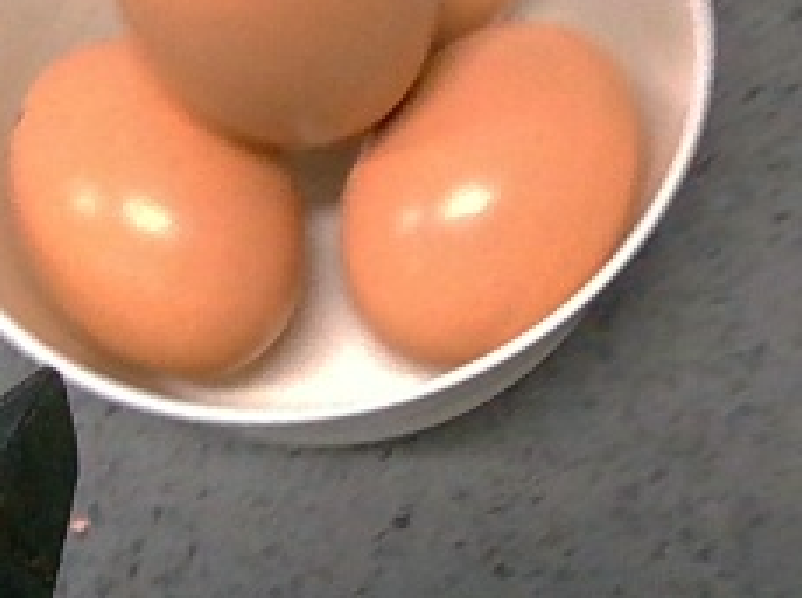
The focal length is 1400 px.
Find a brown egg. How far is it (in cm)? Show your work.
Position in the image: (488, 201)
Endpoints: (383, 336), (604, 51)
Size in pixels = √((604 - 383)² + (336 - 51)²) = 361 px
Real size ≈ 5.3 cm
Depth = focal length · real size / size in pixels = 1400 · 5.3 / 361 = 20.6 cm
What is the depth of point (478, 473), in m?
0.214
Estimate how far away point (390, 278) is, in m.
0.194
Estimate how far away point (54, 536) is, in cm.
9.8
